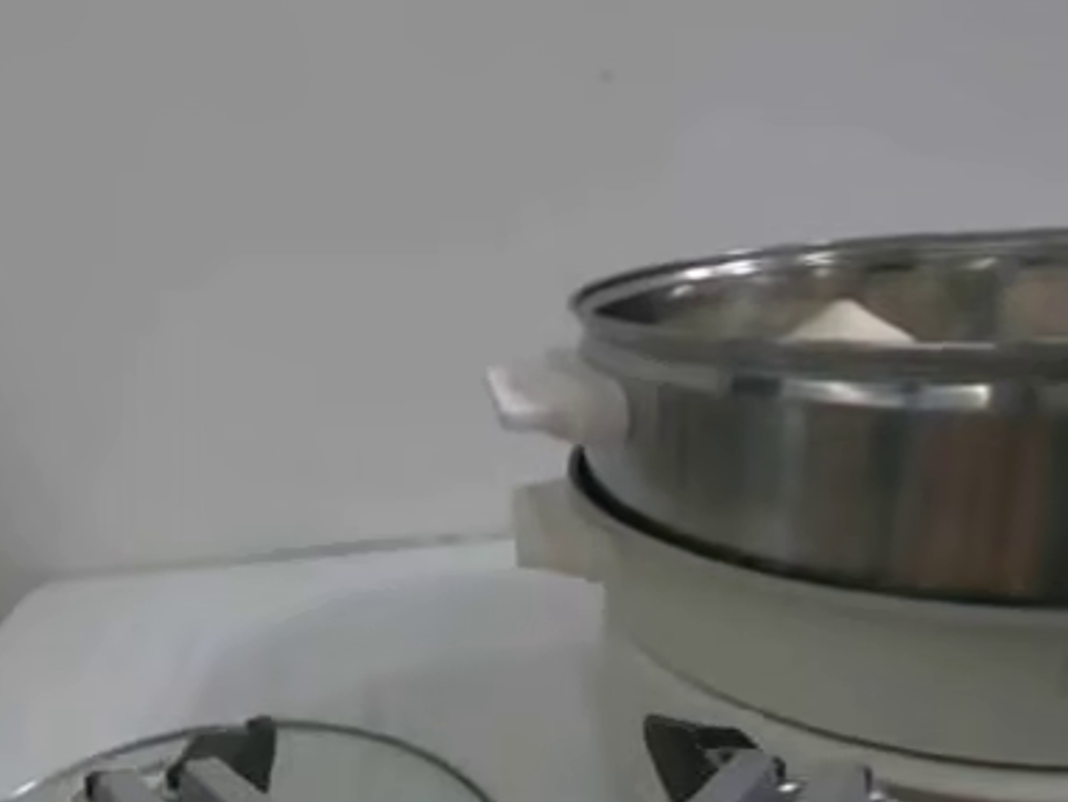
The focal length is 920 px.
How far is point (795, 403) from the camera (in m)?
0.261
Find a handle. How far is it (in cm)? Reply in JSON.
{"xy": [557, 401], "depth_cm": 33.1}
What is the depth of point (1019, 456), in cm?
23.5
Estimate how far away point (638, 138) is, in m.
0.624
